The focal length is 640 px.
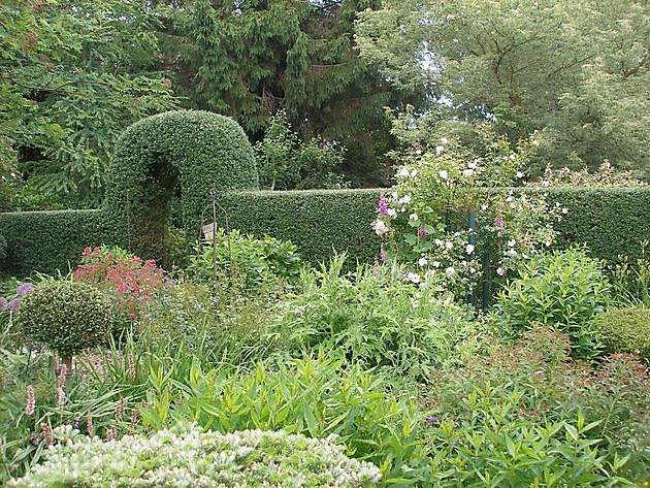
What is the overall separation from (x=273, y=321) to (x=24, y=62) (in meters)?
7.77

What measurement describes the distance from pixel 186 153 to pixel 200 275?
226 cm

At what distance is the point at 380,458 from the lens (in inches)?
96.6

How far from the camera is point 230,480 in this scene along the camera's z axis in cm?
184

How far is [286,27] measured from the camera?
14562mm

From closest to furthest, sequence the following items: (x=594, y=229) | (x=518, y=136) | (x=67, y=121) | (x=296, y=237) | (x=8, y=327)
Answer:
1. (x=8, y=327)
2. (x=594, y=229)
3. (x=296, y=237)
4. (x=67, y=121)
5. (x=518, y=136)

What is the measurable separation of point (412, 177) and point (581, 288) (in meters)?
2.06

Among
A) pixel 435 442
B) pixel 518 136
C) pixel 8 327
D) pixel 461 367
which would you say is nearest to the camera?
pixel 435 442

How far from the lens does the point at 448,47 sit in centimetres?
1332

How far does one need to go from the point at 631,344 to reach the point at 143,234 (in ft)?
21.0

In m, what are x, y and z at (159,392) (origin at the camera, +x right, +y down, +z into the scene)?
(-0.74, 0.66, 2.84)

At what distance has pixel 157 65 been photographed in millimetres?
15789

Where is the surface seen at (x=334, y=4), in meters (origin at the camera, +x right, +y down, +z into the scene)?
(0.25, -5.99, 15.97)

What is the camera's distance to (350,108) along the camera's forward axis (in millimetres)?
15398

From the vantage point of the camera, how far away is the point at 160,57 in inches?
611

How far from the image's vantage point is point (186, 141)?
8.16 metres

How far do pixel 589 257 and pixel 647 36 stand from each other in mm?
7801

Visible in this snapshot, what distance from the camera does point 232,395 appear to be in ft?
8.49

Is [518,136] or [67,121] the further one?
[518,136]

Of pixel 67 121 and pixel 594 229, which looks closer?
pixel 594 229

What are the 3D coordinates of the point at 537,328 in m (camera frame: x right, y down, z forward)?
(1.13, 0.45, 3.39)

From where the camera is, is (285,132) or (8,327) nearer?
(8,327)

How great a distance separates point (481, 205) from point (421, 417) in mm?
3825
